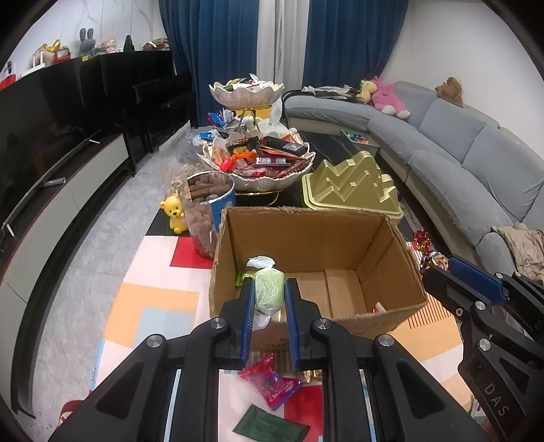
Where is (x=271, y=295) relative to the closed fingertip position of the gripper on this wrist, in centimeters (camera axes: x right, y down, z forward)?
(0.1, 0.3, -1.2)

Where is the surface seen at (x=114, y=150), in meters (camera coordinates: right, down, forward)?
(-1.115, -0.578, 1.114)

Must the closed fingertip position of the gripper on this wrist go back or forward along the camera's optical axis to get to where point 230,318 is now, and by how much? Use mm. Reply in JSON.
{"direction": "back", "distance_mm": 44}

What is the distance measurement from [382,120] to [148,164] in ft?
6.868

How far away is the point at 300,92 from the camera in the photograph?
1.794m

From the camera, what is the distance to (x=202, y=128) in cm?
223.3

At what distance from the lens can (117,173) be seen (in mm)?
1219

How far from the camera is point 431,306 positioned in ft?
1.044

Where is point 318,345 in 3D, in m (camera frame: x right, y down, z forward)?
(0.019, 0.044, 0.070)

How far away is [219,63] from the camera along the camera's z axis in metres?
1.776

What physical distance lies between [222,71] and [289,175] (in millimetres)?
2323

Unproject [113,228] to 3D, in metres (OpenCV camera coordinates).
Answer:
(-0.955, -0.015, 1.016)

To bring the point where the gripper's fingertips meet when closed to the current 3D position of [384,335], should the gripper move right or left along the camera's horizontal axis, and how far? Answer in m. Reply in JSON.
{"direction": "right", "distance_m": 0.046}

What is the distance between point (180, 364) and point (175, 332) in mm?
277

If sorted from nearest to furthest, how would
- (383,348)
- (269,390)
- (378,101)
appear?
(383,348) < (269,390) < (378,101)

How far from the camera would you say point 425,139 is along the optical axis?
4.002ft

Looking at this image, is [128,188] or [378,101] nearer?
[128,188]

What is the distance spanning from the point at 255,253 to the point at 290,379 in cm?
20.0

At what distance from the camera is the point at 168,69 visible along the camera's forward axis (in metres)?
1.777

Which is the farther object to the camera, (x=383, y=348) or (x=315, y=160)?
(x=315, y=160)

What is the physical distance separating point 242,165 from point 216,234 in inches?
7.57

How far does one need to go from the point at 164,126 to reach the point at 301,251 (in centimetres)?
192.1

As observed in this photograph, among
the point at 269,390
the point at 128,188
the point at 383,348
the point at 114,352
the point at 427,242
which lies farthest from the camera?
the point at 128,188

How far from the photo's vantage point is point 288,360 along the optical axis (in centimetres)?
26.7

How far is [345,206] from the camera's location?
35.9 centimetres

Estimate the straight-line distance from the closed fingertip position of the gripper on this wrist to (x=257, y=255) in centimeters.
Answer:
20.3

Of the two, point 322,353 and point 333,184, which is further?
point 333,184
